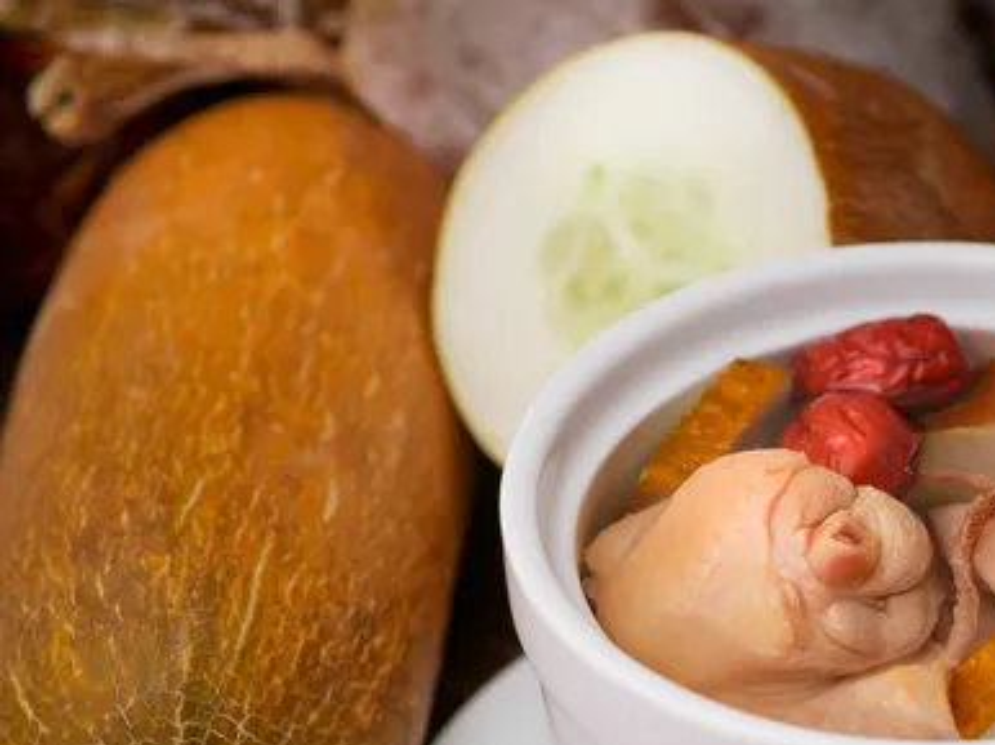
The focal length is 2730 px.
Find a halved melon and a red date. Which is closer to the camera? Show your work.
Halved melon: pixel (676, 194), depth ≈ 50.0 cm
Red date: pixel (888, 364), depth ≈ 42.0 cm
Compare the depths: 42.0 < 50.0
Answer: red date
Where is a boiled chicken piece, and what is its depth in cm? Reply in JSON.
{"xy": [766, 581], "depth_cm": 38.1}
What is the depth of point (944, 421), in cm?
42.5
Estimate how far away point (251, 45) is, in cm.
56.3
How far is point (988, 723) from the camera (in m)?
0.374
